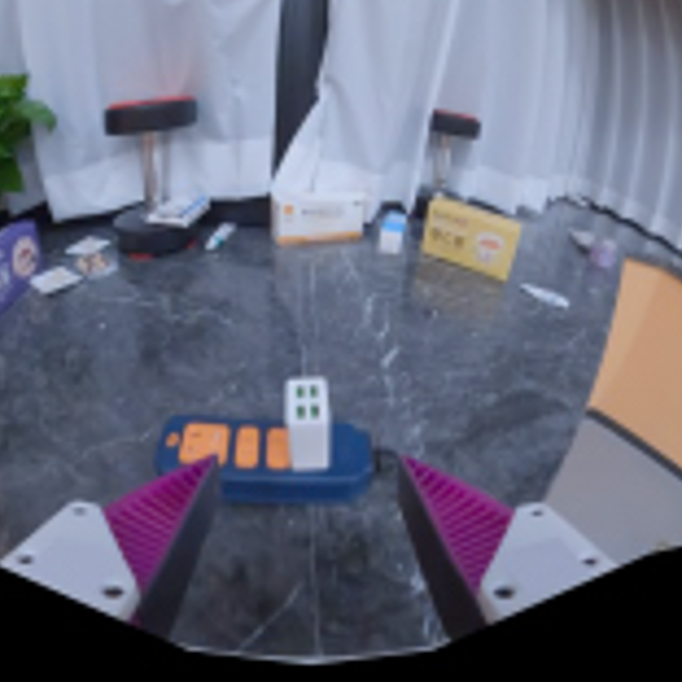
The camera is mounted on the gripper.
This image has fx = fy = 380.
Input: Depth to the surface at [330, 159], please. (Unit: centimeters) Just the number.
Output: 66.9
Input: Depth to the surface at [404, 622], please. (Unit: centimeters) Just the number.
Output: 20.8
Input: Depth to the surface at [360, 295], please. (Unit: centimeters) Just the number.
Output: 54.6
